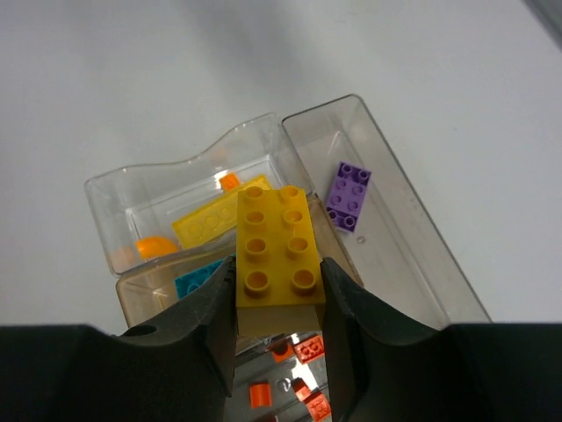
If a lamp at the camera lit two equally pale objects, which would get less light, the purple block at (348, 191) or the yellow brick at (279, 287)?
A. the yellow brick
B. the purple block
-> B.
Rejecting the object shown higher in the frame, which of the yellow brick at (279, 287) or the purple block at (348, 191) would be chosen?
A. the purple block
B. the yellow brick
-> B.
